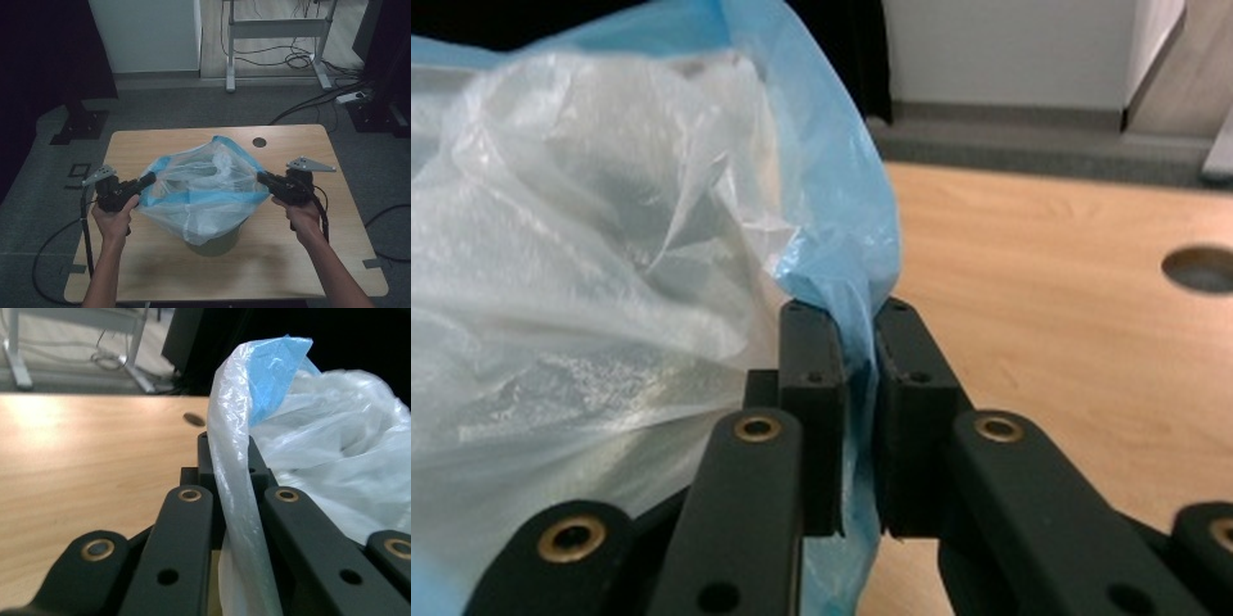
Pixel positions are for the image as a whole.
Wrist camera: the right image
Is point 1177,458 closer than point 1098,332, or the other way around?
point 1177,458

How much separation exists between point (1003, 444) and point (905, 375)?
16 mm

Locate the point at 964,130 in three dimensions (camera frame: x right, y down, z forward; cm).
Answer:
(45.8, -57.7, 182.5)

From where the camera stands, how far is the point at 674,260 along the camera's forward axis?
0.520 feet

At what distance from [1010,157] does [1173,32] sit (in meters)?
0.80

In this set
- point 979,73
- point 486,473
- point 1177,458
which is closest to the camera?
point 486,473

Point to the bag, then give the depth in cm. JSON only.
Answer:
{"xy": [545, 258], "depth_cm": 16.5}

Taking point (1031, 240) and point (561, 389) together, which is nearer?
point (561, 389)

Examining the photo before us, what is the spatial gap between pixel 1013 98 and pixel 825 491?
1873 mm

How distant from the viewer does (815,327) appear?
0.09 metres

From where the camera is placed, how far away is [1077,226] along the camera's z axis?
0.41 metres

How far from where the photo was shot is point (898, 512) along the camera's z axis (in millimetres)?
80

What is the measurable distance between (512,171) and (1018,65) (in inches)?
69.42

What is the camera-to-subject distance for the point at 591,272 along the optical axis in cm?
16.3

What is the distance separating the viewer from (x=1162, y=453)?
274 mm

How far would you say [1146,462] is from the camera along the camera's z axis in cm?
27.2

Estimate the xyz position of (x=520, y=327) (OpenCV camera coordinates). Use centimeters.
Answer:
(-8.8, 0.6, 15.8)

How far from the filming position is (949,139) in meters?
1.79
